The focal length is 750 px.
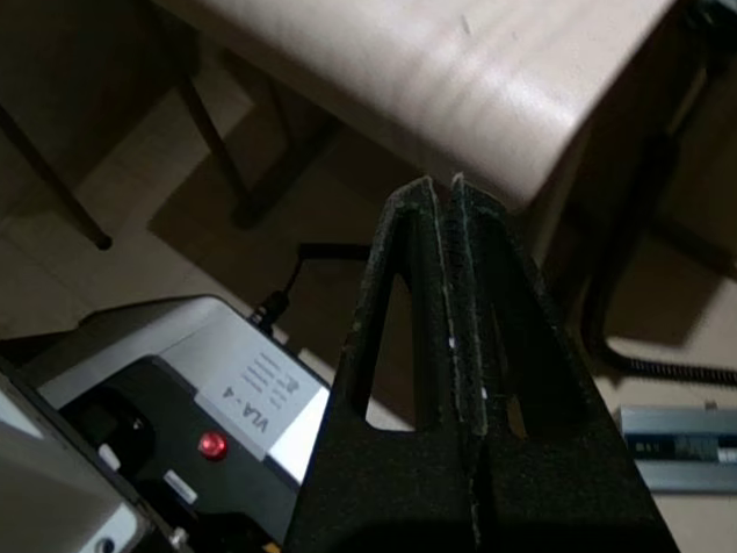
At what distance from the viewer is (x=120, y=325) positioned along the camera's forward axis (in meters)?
0.868

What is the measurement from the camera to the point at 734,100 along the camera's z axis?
0.790 meters

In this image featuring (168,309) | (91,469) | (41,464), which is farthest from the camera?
(168,309)

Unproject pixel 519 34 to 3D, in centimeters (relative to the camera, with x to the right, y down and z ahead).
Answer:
(6.9, -11.1, 33.3)

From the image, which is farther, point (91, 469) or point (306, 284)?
point (306, 284)

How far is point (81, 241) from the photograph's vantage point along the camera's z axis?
3.975 ft

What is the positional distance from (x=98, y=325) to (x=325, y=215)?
16.73 inches

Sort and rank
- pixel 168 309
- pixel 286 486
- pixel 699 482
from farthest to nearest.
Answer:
pixel 699 482 → pixel 168 309 → pixel 286 486

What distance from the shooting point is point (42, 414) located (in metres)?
0.498

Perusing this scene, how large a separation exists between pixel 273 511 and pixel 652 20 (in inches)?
24.73

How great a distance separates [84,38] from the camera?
1.333 meters

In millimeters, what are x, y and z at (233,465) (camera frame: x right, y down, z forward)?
(-142, 197, 805)

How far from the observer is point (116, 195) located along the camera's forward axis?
1.230 meters

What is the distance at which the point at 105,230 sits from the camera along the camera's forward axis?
1.213 metres

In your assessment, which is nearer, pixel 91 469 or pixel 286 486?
pixel 91 469

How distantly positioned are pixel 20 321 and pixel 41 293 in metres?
0.052

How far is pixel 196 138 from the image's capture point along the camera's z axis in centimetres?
124.2

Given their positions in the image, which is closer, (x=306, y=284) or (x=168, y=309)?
(x=168, y=309)

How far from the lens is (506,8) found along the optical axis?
33.8cm

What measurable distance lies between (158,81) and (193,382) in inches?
25.98

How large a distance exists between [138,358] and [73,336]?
0.293ft

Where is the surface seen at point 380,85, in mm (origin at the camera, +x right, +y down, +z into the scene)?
(6, -91, 349)

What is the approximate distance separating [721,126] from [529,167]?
62.6 centimetres
